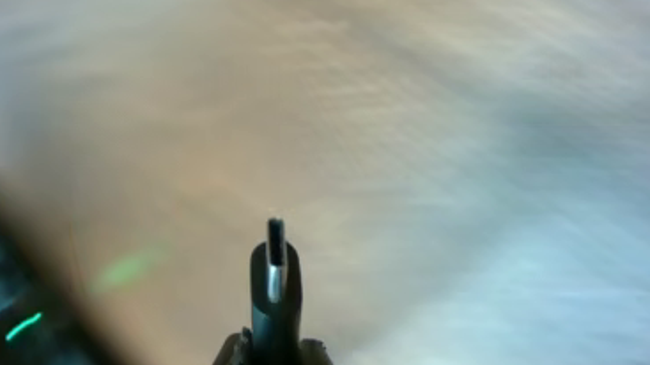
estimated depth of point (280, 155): 0.192 m.
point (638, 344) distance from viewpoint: 0.137 m.
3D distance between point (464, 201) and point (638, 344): 0.050 m.
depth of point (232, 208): 0.224 m.
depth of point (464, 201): 0.151 m.
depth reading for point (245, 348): 0.086 m.
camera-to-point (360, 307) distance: 0.197 m.
